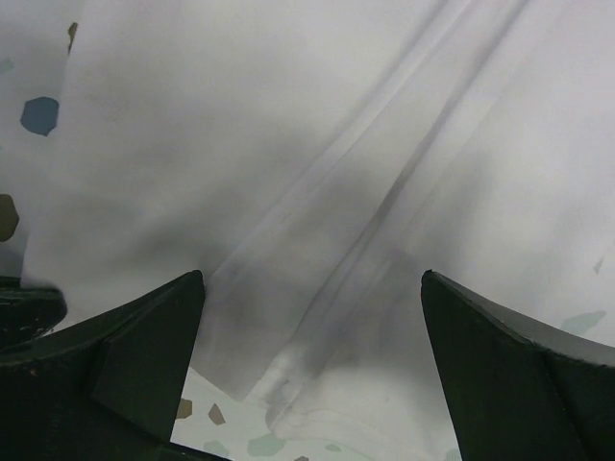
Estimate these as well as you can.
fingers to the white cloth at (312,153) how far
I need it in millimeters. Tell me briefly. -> The straight-line distance between the gripper tips and the white cloth at (312,153) is 50 millimeters.
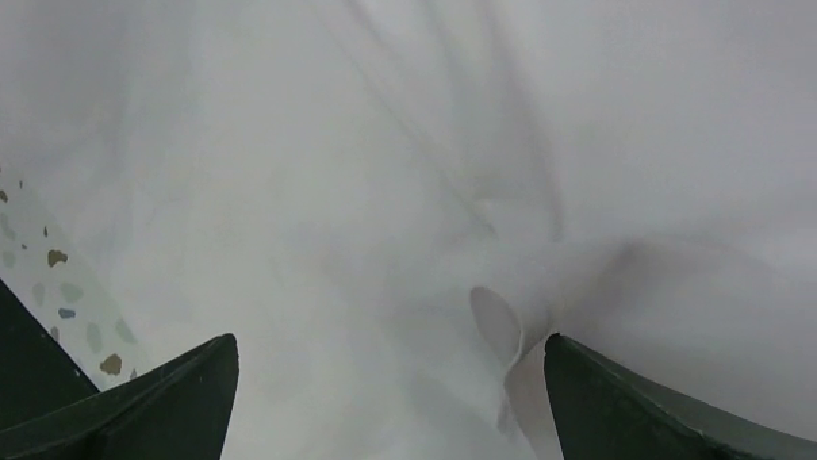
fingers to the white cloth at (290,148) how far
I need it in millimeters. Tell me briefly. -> The straight-line distance between the gripper tips and the white cloth at (290,148) is 120 millimeters.
